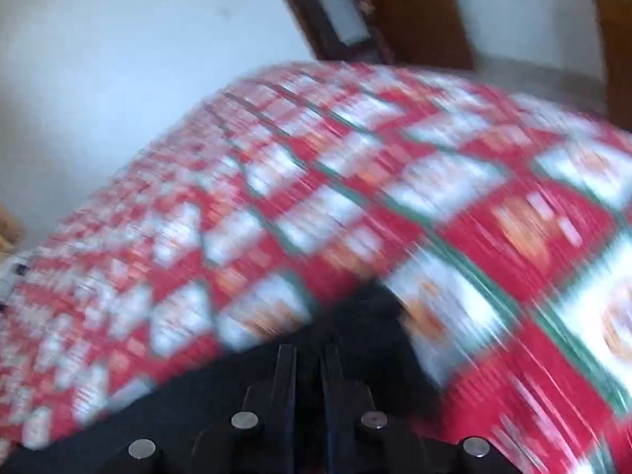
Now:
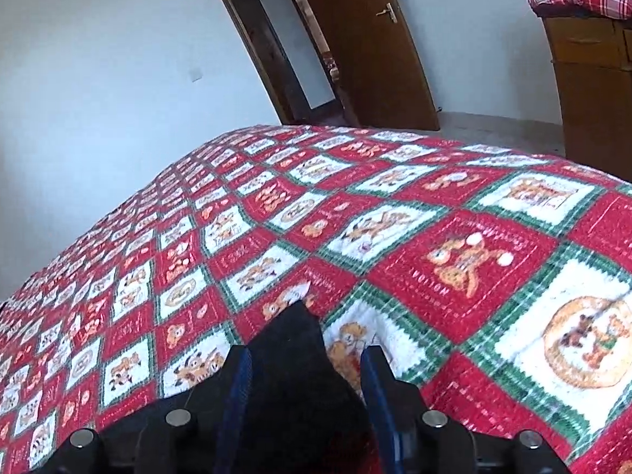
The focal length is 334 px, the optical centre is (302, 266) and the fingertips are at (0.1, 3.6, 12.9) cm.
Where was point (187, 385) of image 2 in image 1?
[252, 333]
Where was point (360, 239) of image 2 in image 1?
[424, 191]
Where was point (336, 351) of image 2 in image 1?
[413, 308]
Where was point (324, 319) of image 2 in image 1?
[396, 272]
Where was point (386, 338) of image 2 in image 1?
[462, 298]
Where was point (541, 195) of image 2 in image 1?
[599, 168]
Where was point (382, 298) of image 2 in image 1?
[455, 256]
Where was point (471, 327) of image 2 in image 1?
[541, 295]
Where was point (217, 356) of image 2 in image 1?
[282, 305]
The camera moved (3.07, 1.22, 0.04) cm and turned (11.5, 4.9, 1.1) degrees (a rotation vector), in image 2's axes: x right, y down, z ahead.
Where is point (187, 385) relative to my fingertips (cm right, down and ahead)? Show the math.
Match in image 1: (252, 333)
Lens distortion: too large to triangulate
Estimated depth ≈ 24.9 cm
Right of the camera ≈ -9.4 cm
Down from the camera ≈ 9.7 cm
Offset = (right, down, depth) - fingertips = (-9.4, 9.7, 24.9) - (0.1, 3.6, 12.9) = (-9.5, 6.1, 12.0) cm
Between the fingers? no
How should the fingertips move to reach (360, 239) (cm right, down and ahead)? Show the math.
Match in image 1: (424, 191)
Lens distortion: too large to triangulate
Estimated depth ≈ 27.4 cm
Right of the camera = (x - centre x) × depth / focal length = (360 - 302) × 27.4 / 334 = 4.8 cm
Down from the camera = (y - centre y) × depth / focal length = (239 - 266) × 27.4 / 334 = -2.2 cm
Offset = (right, down, depth) - fingertips = (4.8, -2.2, 27.4) - (0.1, 3.6, 12.9) = (4.7, -5.8, 14.5) cm
Between the fingers? no
